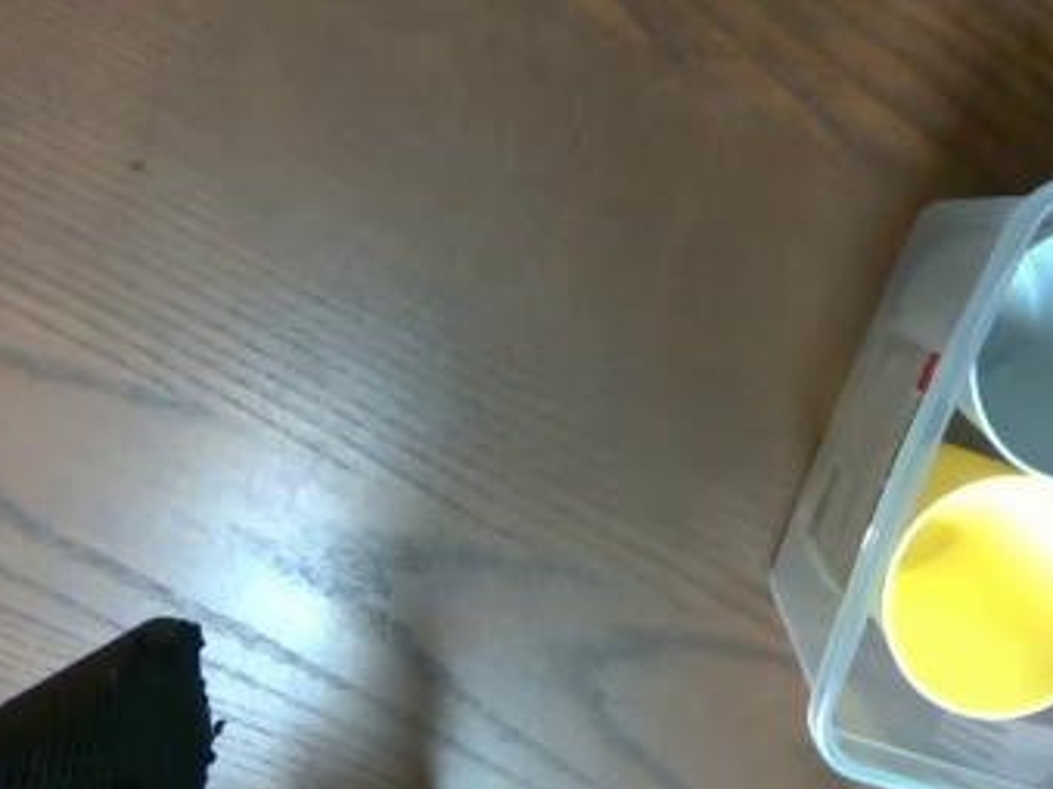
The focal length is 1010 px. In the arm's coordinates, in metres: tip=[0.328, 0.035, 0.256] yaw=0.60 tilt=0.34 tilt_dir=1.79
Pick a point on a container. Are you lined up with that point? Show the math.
Container: at (911, 358)
Spot straight below the gripper: (525, 299)
Error right in the image ≈ 0.117 m
Error up in the image ≈ -0.011 m
Image right, in the arm's axes = (cos(yaw), sin(yaw)) = (cos(0.60), sin(0.60)) = (0.825, 0.565)
Image up, in the arm's axes = (-sin(yaw), cos(yaw)) = (-0.565, 0.825)
Move = error right × image right + error up × image up = 0.117 × (0.825, 0.565) + (-0.011) × (-0.565, 0.825) = (0.103, 0.057) m
Target = tip + move = (0.328, 0.035) + (0.103, 0.057) = (0.431, 0.092) m
Length of the move = √(0.103² + 0.057²) = 0.118 m
Lined up (within 0.02 m)? 0.118 ≥ 0.02, so no
